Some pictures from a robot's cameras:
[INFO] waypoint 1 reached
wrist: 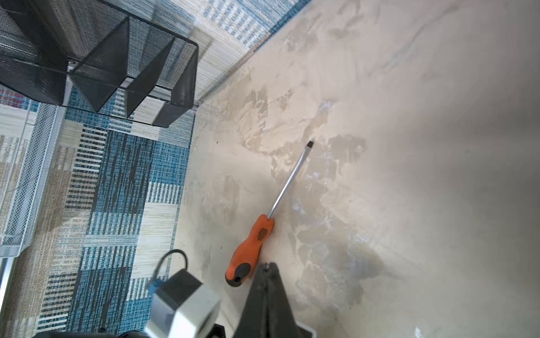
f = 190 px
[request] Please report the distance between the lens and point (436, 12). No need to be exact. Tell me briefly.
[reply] The depth is 0.13 metres.
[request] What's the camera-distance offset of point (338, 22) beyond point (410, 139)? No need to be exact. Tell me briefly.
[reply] by 0.07 metres
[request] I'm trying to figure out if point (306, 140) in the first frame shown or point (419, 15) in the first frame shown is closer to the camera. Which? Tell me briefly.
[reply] Point (419, 15) in the first frame shown.
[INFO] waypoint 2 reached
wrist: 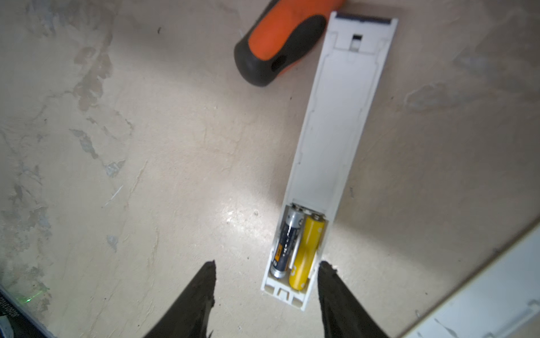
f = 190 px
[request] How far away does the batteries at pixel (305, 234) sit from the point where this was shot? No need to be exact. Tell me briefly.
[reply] I'd say 0.11 metres.
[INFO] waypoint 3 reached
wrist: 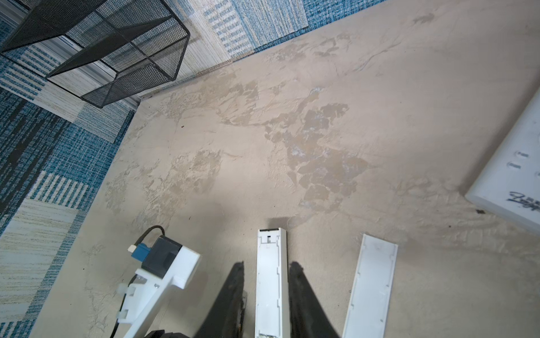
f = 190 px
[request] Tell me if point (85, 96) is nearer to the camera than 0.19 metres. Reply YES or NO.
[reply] NO.
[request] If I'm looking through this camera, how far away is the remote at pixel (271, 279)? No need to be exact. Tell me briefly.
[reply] Depth: 0.20 metres.
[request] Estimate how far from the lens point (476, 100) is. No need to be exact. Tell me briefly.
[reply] Depth: 0.20 metres.
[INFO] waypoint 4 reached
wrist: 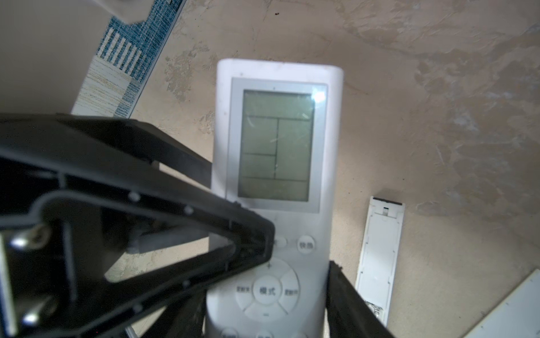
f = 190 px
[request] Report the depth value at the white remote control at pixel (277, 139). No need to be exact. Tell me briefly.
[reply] The depth is 0.08 metres.
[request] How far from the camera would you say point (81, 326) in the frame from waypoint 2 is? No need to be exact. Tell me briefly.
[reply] 0.23 metres or so.
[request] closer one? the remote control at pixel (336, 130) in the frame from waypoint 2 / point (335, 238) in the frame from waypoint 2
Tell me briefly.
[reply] Closer: the remote control at pixel (336, 130) in the frame from waypoint 2
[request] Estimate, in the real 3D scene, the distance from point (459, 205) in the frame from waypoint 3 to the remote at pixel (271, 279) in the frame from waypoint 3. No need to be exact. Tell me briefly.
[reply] Around 0.18 metres.
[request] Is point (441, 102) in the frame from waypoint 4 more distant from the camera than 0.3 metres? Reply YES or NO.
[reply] NO.
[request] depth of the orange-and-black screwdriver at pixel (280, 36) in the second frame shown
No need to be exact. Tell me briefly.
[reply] I'd estimate 0.09 metres.
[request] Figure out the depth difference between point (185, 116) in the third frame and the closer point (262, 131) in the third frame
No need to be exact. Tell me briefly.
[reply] Roughly 0.14 metres farther from the camera.
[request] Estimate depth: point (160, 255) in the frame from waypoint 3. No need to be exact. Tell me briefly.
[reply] 0.18 metres or so.
